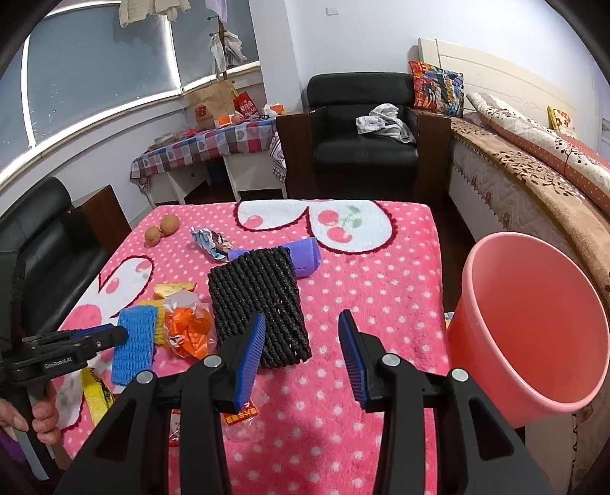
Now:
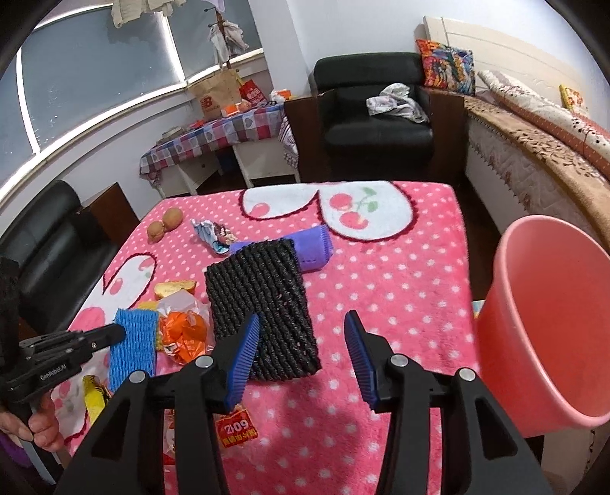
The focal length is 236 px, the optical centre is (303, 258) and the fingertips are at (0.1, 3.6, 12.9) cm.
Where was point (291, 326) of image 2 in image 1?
[287, 320]
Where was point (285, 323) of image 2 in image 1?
[281, 317]
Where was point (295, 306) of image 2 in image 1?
[290, 303]
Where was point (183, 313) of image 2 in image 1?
[188, 309]
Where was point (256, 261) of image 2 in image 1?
[256, 265]
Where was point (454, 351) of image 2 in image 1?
[425, 345]
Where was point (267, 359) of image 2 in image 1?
[265, 348]
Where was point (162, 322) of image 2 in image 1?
[167, 316]
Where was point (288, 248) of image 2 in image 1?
[285, 255]
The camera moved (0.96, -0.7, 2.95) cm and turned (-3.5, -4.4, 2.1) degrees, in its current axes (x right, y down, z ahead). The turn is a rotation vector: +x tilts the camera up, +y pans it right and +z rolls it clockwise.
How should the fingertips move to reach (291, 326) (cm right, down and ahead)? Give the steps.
In image 1: (287, 320)
Lens distortion: small
With the camera's turn undone = (287, 320) rotated by (3.5, 4.4, -2.1) degrees = (307, 305)
Shift in y = 305 - 326 = -21 px
Pixels from centre = 305 - 258 = 47 px
Depth = (focal length · move down - pixels from centre · move ahead) / shift = (236 · (-0.7) - 47 · 2.95) / (-21) = (-165.2 - 138.65) / (-21) = -303.85 / (-21) = 14.5 cm
Right of the camera = (x - centre x) · depth / focal length = (291 - 303) · 14.5 / 236 = -0.7 cm
Down from the camera = (y - centre y) · depth / focal length = (326 - 258) · 14.5 / 236 = 4.2 cm
From the fingertips = (right, down, depth) - fingertips = (-0.7, 4.2, 14.5) - (0.1, 3.6, 12.9) = (-0.8, 0.6, 1.6) cm
Would the fingertips close on that exact spot? maybe
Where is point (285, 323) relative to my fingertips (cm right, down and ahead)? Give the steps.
In image 1: (281, 317)
Lens distortion: small
With the camera's turn undone = (281, 317) rotated by (3.5, 4.4, -2.1) degrees = (301, 302)
Shift in y = 302 - 323 = -21 px
Pixels from centre = 302 - 258 = 44 px
Depth = (focal length · move down - pixels from centre · move ahead) / shift = (236 · (-0.7) - 44 · 2.95) / (-21) = (-165.2 - 129.8) / (-21) = -295 / (-21) = 14.0 cm
Right of the camera = (x - centre x) · depth / focal length = (285 - 303) · 14.0 / 236 = -1.1 cm
Down from the camera = (y - centre y) · depth / focal length = (323 - 258) · 14.0 / 236 = 3.9 cm
From the fingertips = (right, down, depth) - fingertips = (-1.1, 3.9, 14.0) - (0.1, 3.6, 12.9) = (-1.2, 0.3, 1.1) cm
Would the fingertips close on that exact spot? maybe
